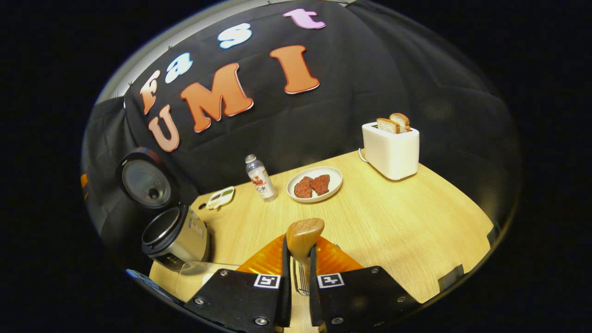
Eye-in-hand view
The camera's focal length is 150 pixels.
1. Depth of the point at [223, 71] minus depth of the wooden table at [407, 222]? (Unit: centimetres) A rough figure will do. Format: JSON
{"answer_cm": 25}
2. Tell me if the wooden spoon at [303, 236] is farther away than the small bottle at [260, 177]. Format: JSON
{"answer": false}
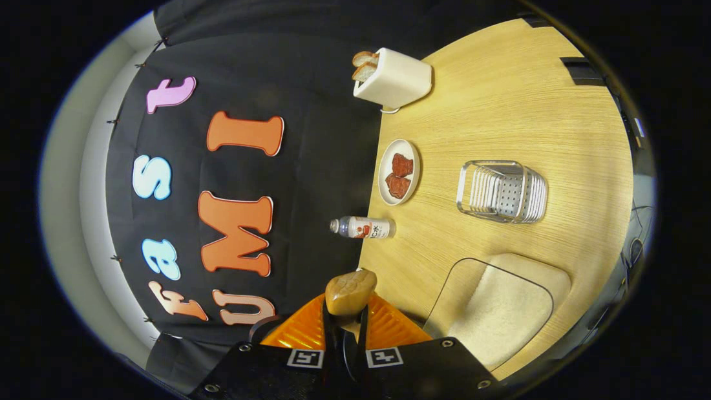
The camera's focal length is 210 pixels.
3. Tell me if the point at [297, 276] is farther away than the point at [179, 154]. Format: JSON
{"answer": true}
